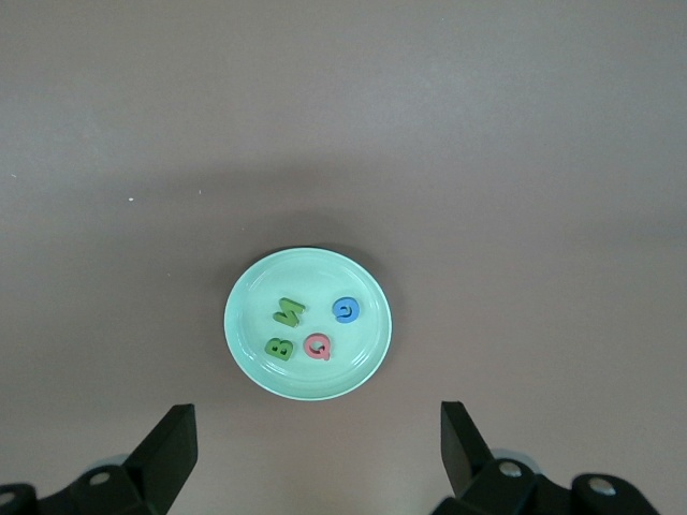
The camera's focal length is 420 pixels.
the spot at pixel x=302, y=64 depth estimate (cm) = 43.5
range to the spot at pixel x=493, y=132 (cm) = 45.1
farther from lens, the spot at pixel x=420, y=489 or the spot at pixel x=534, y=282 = spot at pixel x=420, y=489
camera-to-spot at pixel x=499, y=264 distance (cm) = 49.3
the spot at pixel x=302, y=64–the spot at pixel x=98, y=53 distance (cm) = 21.6
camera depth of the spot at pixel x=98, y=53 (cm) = 43.5
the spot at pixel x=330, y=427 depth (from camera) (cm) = 56.0
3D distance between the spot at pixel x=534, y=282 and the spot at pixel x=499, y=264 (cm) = 4.9
